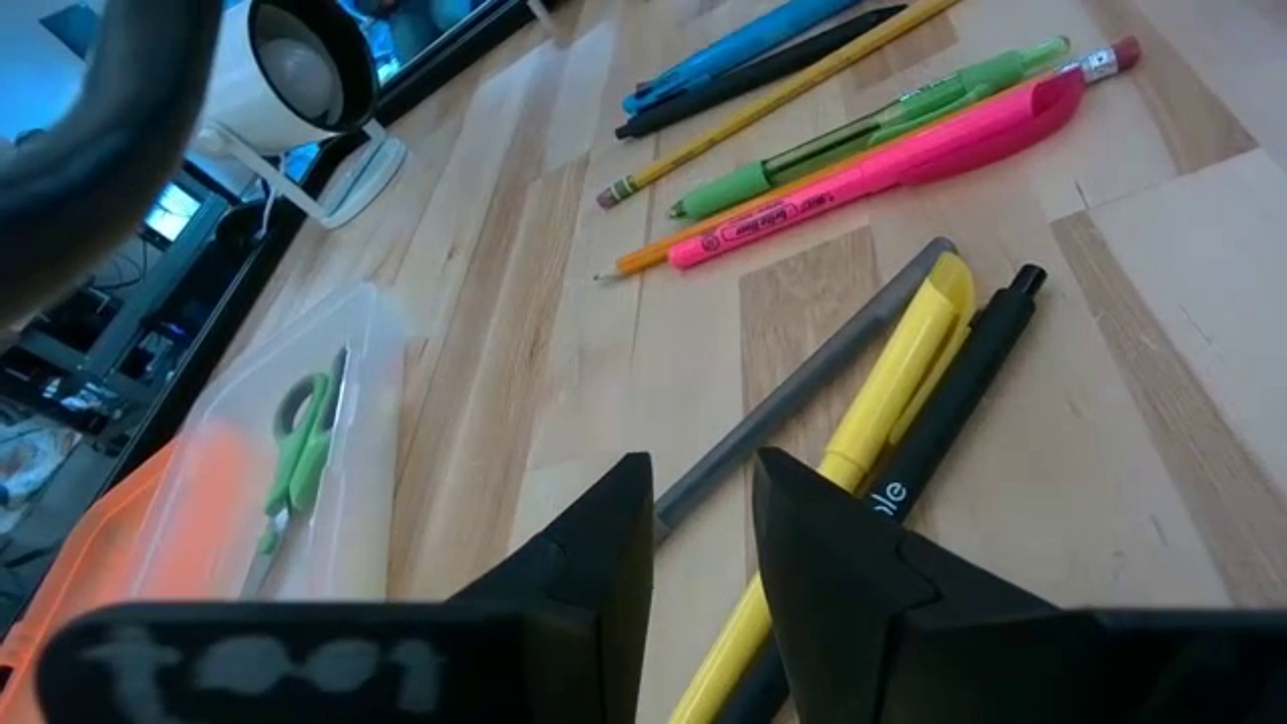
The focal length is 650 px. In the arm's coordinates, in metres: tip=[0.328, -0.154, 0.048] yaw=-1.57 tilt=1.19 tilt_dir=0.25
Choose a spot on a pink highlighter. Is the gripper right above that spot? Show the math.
Pink highlighter: pixel (883, 171)
Where the gripper would land: (828, 608)
Error right in the picture: about 0.048 m
Error up in the picture: about 0.123 m
Picture right, in the arm's axes = (cos(yaw), sin(yaw)) = (cos(-1.57), sin(-1.57)) = (0.001, -1.000)
Picture up, in the arm's axes = (-sin(yaw), cos(yaw)) = (1.000, 0.001)
Move = error right * picture right + error up * picture up = 0.048 * (0.001, -1.000) + 0.123 * (1.000, 0.001) = (0.123, -0.048) m
Goal = tip + move = (0.328, -0.154) + (0.123, -0.048) = (0.451, -0.202) m
Distance to move = sqrt(0.123^2 + (-0.048)^2) = 0.132 m
Lined up (within 0.02 m)? 0.132 >= 0.02, so no
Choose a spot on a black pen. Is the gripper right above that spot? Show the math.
Black pen: pixel (962, 393)
Where the gripper would land: (828, 608)
Error right in the picture: about 0.043 m
Error up in the picture: about 0.037 m
Picture right, in the arm's axes = (cos(yaw), sin(yaw)) = (cos(-1.57), sin(-1.57)) = (0.001, -1.000)
Picture up, in the arm's axes = (-sin(yaw), cos(yaw)) = (1.000, 0.001)
Move = error right * picture right + error up * picture up = 0.043 * (0.001, -1.000) + 0.037 * (1.000, 0.001) = (0.037, -0.043) m
Goal = tip + move = (0.328, -0.154) + (0.037, -0.043) = (0.365, -0.197) m
Distance to move = sqrt(0.037^2 + (-0.043)^2) = 0.057 m
Lined up (within 0.02 m)? 0.057 >= 0.02, so no
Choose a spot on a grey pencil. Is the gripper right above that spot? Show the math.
Grey pencil: pixel (793, 391)
Where the gripper would land: (828, 608)
Error right in the picture: about 0.004 m
Error up in the picture: about 0.059 m
Picture right, in the arm's axes = (cos(yaw), sin(yaw)) = (cos(-1.57), sin(-1.57)) = (0.001, -1.000)
Picture up, in the arm's axes = (-sin(yaw), cos(yaw)) = (1.000, 0.001)
Move = error right * picture right + error up * picture up = 0.004 * (0.001, -1.000) + 0.059 * (1.000, 0.001) = (0.059, -0.004) m
Goal = tip + move = (0.328, -0.154) + (0.059, -0.004) = (0.387, -0.158) m
Distance to move = sqrt(0.059^2 + (-0.004)^2) = 0.059 m
Lined up (within 0.02 m)? 0.059 >= 0.02, so no
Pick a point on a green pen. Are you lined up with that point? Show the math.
Green pen: pixel (865, 137)
Where the gripper would land: (828, 608)
Error right in the picture: about 0.048 m
Error up in the picture: about 0.149 m
Picture right, in the arm's axes = (cos(yaw), sin(yaw)) = (cos(-1.57), sin(-1.57)) = (0.001, -1.000)
Picture up, in the arm's axes = (-sin(yaw), cos(yaw)) = (1.000, 0.001)
Move = error right * picture right + error up * picture up = 0.048 * (0.001, -1.000) + 0.149 * (1.000, 0.001) = (0.149, -0.048) m
Goal = tip + move = (0.328, -0.154) + (0.149, -0.048) = (0.477, -0.202) m
Distance to move = sqrt(0.149^2 + (-0.048)^2) = 0.157 m
Lined up (within 0.02 m)? 0.157 >= 0.02, so no
